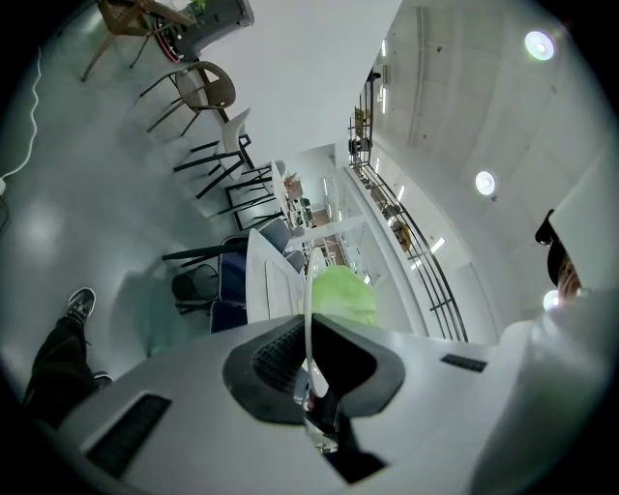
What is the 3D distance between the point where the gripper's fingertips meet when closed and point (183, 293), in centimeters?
115.2

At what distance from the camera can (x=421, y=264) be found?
116.83 inches

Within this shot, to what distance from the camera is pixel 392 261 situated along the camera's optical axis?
3.032 metres

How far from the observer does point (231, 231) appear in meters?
1.675

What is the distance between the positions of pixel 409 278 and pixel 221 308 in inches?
129.68

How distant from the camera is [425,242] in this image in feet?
10.373

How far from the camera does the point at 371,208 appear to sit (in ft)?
12.318

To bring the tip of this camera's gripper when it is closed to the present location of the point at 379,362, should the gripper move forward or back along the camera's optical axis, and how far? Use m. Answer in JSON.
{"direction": "back", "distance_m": 0.060}

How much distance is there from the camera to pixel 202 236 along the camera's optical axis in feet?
3.909

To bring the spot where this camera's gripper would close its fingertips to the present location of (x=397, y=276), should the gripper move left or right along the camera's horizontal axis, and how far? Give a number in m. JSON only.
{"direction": "right", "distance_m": 1.893}

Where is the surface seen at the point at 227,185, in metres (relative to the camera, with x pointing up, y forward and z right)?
(0.788, 1.737, -1.099)

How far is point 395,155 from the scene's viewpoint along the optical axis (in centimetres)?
451.1

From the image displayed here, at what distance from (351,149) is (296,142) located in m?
2.571

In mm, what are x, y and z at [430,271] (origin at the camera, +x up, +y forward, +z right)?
(-659, 2859, 2884)

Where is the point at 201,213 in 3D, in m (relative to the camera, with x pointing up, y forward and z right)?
(0.300, 1.230, -1.061)

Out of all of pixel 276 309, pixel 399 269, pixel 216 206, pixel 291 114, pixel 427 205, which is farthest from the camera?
pixel 427 205

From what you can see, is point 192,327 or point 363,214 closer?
point 192,327

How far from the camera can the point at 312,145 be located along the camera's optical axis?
2625mm

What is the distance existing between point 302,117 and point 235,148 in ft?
5.994

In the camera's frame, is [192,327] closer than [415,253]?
Yes

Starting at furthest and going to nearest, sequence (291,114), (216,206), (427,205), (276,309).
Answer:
(427,205)
(291,114)
(216,206)
(276,309)

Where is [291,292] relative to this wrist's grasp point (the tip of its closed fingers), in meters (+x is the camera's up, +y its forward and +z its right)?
(-0.283, 0.857, -0.131)

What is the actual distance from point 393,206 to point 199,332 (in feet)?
16.056

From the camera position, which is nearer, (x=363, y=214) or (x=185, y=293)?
(x=185, y=293)

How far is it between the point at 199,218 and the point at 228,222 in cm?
46.7

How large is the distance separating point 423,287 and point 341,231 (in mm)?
2357

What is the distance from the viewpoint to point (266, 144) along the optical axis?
2.306 metres
